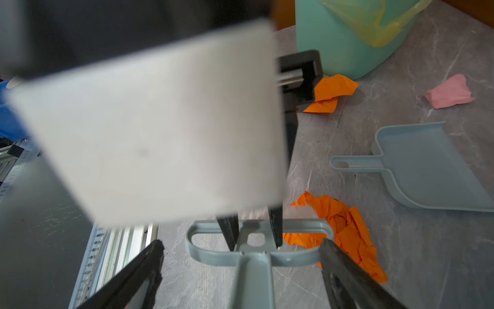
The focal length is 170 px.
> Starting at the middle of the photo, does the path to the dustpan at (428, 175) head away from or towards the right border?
towards
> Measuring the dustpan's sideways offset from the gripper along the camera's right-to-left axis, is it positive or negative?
negative
